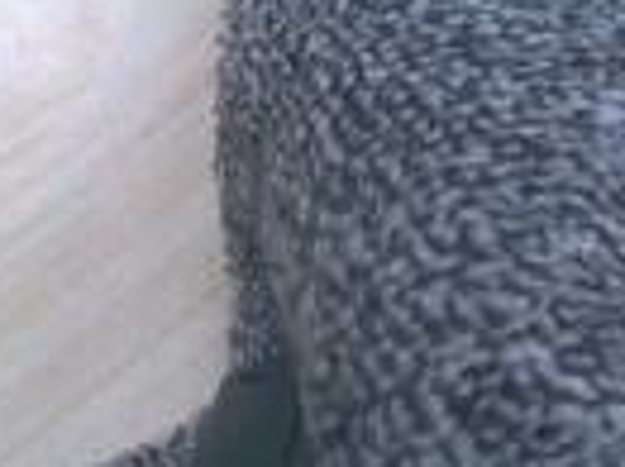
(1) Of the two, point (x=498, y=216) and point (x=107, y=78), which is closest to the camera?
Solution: point (x=498, y=216)
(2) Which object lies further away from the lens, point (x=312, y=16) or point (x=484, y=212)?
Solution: point (x=312, y=16)
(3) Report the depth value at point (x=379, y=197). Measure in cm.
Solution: 8.8 centimetres
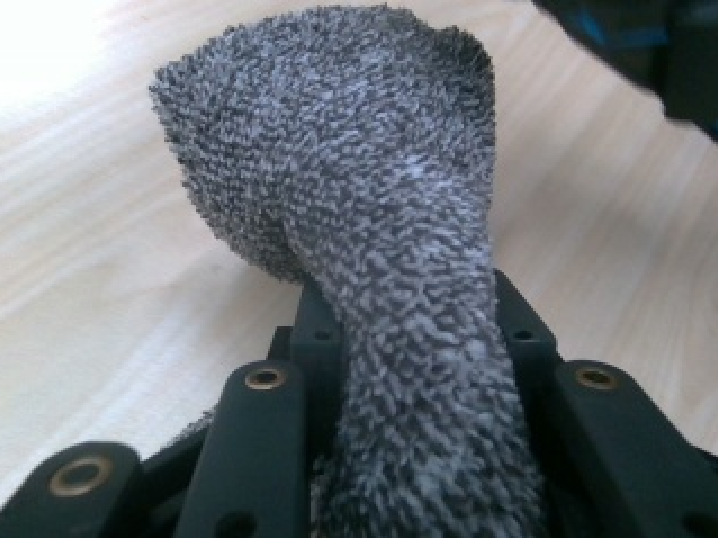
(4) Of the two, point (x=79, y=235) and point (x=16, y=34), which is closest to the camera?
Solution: point (x=79, y=235)
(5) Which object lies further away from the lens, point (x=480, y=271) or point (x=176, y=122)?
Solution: point (x=176, y=122)
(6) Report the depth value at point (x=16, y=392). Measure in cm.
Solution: 13.7 centimetres
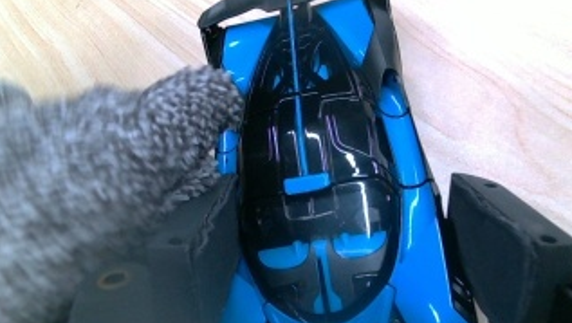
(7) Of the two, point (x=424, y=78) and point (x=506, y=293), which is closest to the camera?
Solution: point (x=506, y=293)
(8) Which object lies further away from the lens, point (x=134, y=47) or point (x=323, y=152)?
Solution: point (x=134, y=47)
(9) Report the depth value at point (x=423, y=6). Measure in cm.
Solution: 16.8 centimetres
